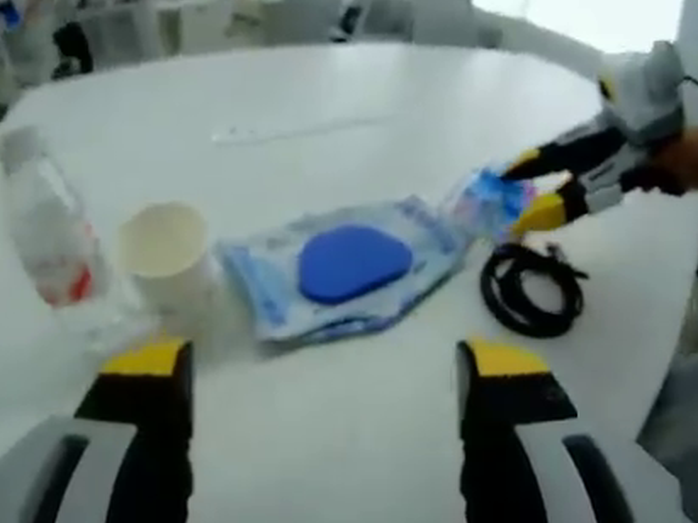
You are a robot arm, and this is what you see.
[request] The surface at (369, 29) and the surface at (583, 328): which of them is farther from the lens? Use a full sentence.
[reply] Between the surface at (369, 29) and the surface at (583, 328), the one lying at greater depth is the surface at (369, 29).
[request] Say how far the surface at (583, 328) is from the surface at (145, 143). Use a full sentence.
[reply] Going straight from the surface at (583, 328) to the surface at (145, 143) covers 59.6 centimeters.
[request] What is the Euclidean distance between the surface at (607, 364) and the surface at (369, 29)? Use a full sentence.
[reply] The 3D distance between the surface at (607, 364) and the surface at (369, 29) comes to 240.2 centimeters.
